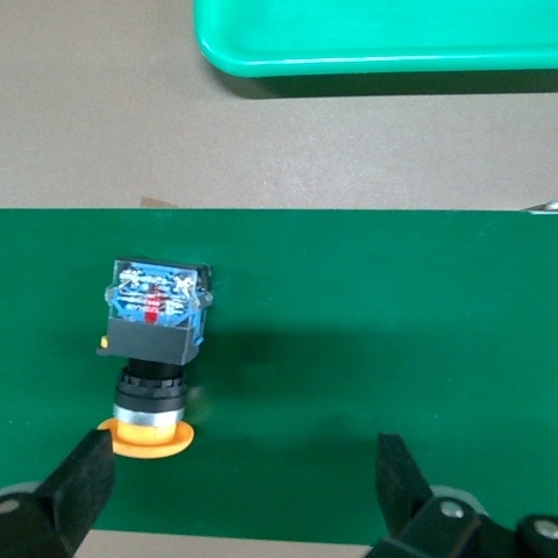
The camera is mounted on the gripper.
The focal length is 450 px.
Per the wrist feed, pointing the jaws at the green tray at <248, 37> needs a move up.
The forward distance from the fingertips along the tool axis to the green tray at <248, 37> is 119 millimetres.
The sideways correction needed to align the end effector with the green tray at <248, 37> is 6 millimetres to the left.
